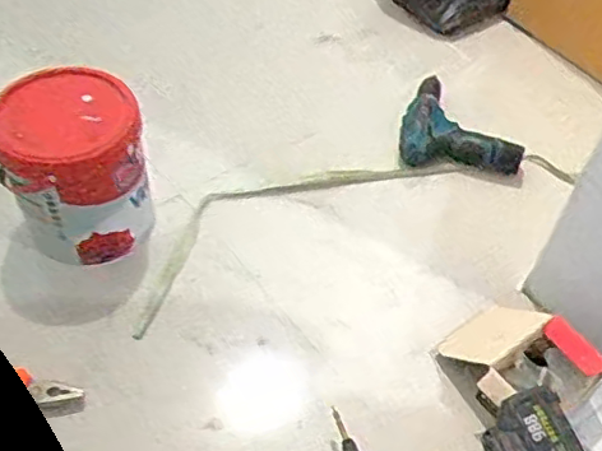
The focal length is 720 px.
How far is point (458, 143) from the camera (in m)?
1.136
